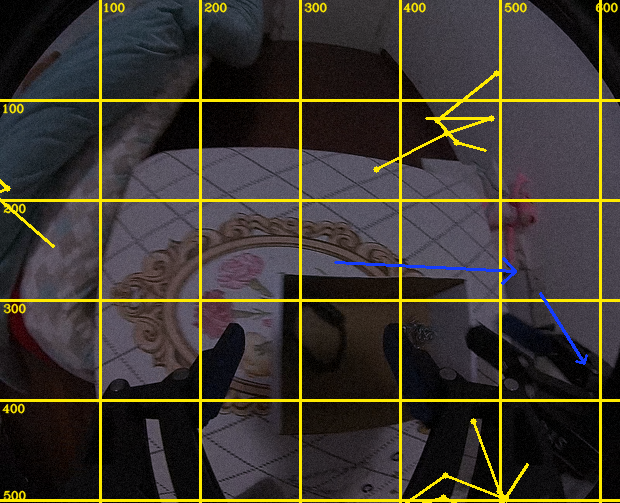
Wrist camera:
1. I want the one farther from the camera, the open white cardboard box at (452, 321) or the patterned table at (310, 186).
The patterned table.
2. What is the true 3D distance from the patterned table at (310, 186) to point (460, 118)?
Roughly 1.074 metres.
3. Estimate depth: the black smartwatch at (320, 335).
Roughly 0.224 metres.
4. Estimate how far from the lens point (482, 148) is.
Roughly 0.730 metres.
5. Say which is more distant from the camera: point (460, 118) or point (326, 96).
Point (326, 96).
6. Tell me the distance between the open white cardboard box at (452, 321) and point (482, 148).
Roughly 0.952 metres.
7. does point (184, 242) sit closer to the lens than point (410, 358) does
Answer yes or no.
No.
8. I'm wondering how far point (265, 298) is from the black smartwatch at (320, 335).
Roughly 0.065 metres.
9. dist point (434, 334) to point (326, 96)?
Roughly 1.242 metres.
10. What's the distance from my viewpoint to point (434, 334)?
Roughly 0.231 metres.
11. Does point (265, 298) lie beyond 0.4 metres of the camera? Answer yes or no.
No.
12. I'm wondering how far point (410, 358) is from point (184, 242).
Roughly 0.241 metres.
